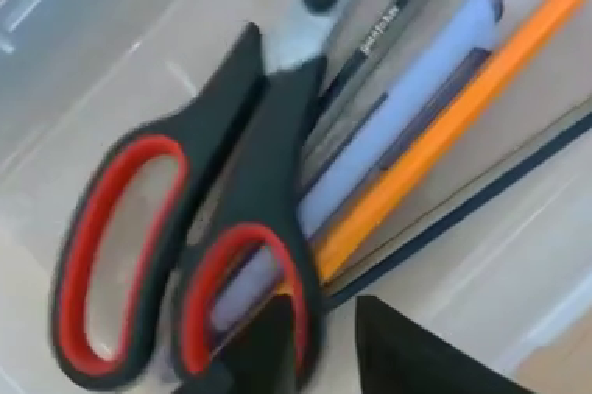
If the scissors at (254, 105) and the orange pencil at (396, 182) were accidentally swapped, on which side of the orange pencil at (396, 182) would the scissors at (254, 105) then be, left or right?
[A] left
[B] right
B

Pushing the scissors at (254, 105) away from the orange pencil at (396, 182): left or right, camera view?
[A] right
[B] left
B

